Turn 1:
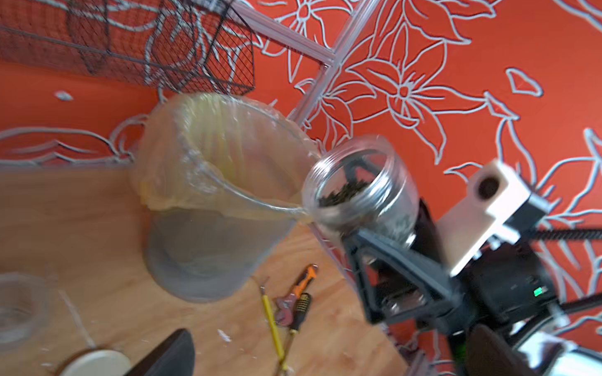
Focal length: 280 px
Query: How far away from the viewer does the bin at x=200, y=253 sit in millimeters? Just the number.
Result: 502
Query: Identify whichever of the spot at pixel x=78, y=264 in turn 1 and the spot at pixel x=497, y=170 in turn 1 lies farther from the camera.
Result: spot at pixel x=78, y=264 in turn 1
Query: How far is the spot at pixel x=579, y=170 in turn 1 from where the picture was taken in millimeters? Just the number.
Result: 511
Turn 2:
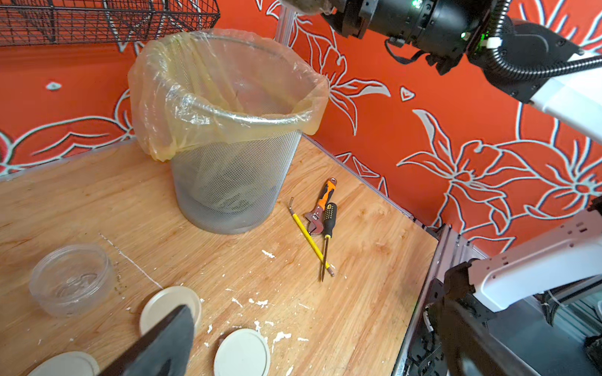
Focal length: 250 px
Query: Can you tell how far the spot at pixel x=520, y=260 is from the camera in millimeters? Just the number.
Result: 390
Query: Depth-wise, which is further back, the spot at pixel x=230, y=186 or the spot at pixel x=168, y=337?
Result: spot at pixel x=230, y=186
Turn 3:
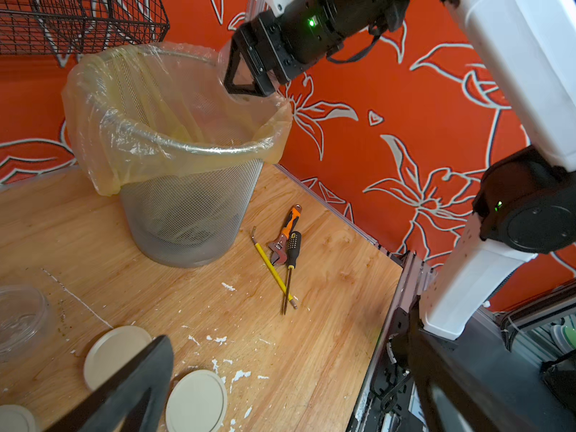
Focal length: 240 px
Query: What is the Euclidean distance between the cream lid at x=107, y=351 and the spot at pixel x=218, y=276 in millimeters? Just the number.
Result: 192
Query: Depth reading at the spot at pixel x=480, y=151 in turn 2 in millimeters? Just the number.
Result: 617
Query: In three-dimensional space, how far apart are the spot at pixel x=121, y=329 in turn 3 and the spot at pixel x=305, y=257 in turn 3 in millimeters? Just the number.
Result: 372
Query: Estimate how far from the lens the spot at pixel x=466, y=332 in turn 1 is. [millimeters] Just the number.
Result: 230
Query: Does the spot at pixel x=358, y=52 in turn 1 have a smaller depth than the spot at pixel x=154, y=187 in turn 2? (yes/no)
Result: no
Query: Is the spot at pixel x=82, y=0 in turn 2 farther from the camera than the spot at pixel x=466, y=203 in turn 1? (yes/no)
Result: yes
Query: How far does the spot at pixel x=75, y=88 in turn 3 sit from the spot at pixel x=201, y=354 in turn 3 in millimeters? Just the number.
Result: 377
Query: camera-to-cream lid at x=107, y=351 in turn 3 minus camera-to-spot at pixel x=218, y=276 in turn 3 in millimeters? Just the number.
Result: -140
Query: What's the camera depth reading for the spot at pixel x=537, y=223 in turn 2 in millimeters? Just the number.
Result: 607
